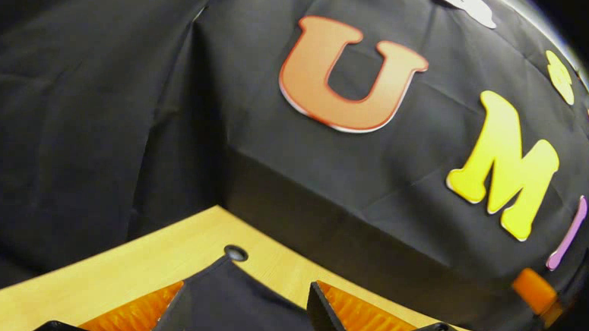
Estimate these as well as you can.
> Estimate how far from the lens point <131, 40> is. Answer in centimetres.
42.1 cm.
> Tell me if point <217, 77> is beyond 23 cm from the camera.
yes
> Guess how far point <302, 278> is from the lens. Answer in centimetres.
About 49.1 cm from the camera.
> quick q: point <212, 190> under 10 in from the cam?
no
